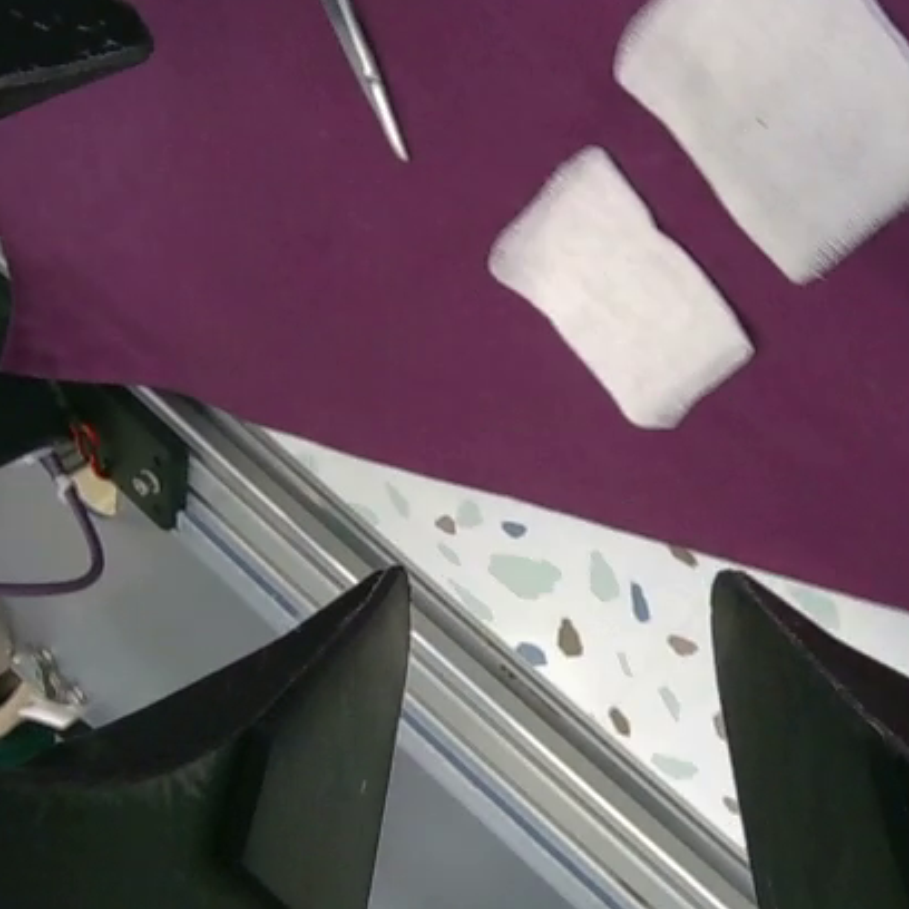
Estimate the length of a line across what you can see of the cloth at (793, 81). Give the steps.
Actual span ≈ 4.8 cm
Opposite edges: (696, 162), (878, 12)
Span in the image = √((878 − 696)² + (162 − 12)²) = 236 px
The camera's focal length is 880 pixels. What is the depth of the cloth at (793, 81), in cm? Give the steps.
Depth = focal length × actual span ÷ span in the image = 880 × 4.8 ÷ 236 = 17.9 cm
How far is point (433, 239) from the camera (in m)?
0.261
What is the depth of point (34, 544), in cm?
63.7
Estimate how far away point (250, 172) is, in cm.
29.3
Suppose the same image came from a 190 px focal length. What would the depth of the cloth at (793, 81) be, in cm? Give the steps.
Depth = focal length × actual span ÷ span in the image = 190 × 4.8 ÷ 236 = 3.9 cm
